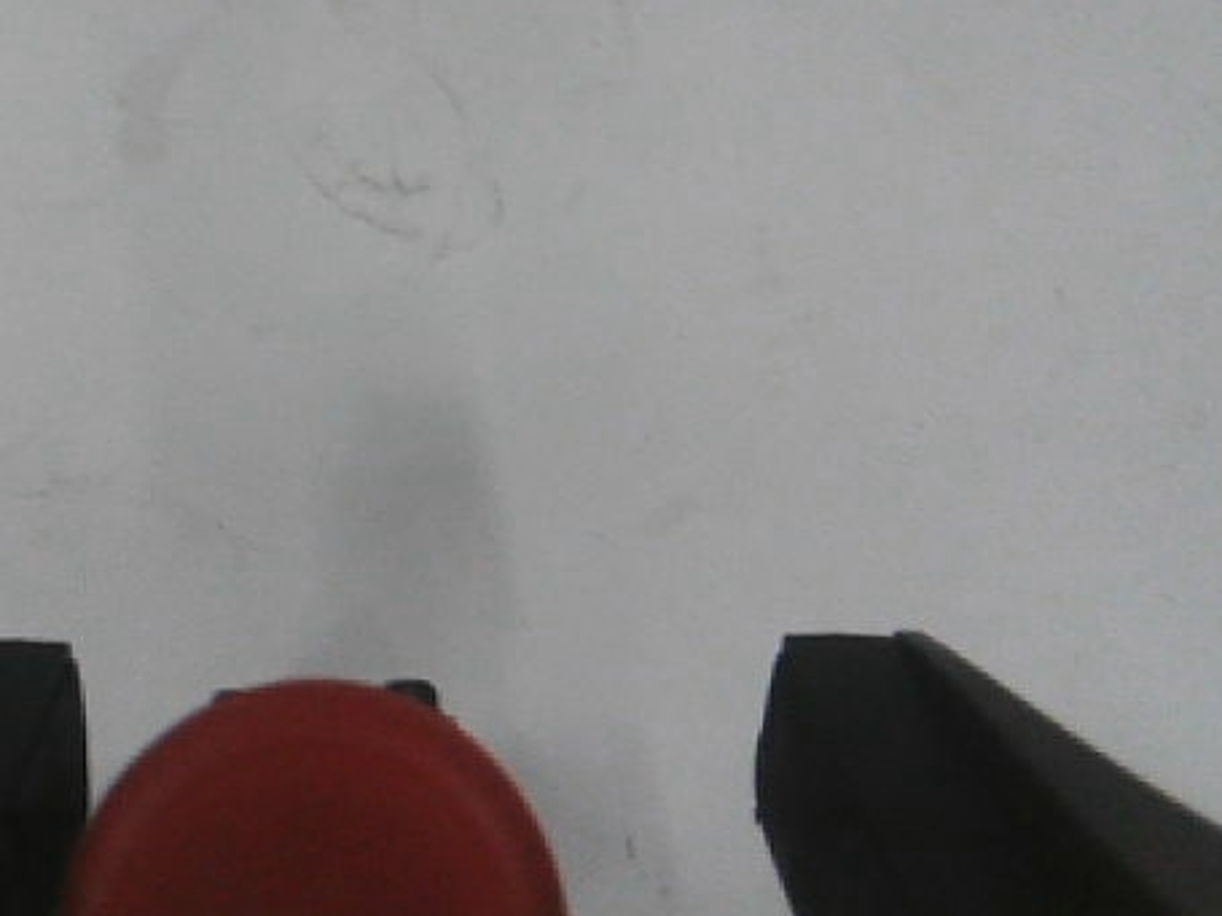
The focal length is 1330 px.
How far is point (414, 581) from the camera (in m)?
0.18
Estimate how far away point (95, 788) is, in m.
0.18
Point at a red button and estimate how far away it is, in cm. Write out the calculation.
Pixel: (312, 885)
Edge pixels: (73, 874), (554, 874)
Size in the image = 554 - 73 = 481 px
Actual size ≈ 3.6 cm
Depth = focal length * actual size / size in the image = 1330 * 3.6 / 481 = 10.0 cm
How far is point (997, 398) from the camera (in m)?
0.19
